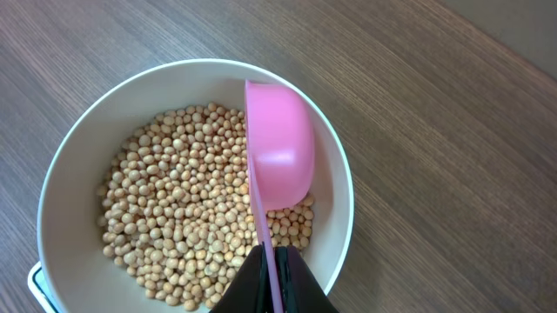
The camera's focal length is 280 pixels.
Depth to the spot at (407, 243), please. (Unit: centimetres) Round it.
The depth is 24 centimetres.
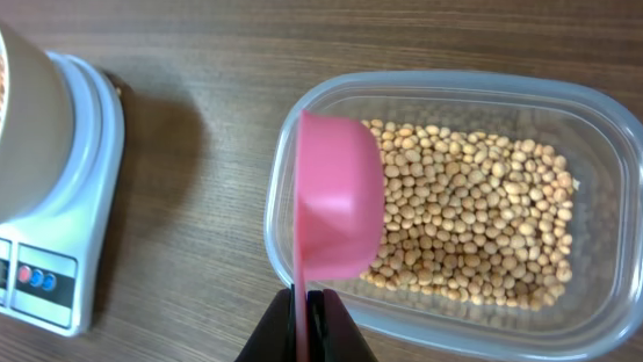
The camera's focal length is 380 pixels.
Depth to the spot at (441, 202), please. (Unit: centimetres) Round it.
The depth is 21 centimetres.
